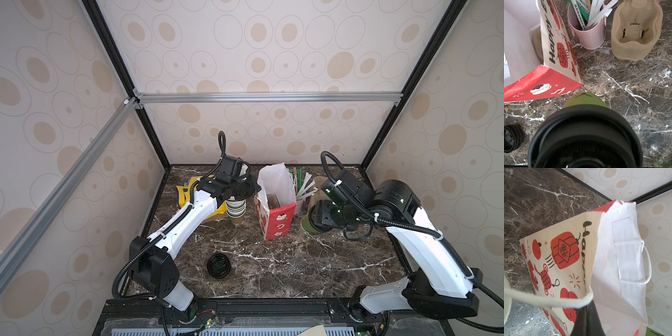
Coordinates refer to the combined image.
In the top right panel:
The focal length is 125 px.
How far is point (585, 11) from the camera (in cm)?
32.7
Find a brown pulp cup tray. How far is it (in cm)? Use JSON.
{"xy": [636, 29], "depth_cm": 31.9}
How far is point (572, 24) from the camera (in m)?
0.33
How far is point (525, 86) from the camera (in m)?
0.20
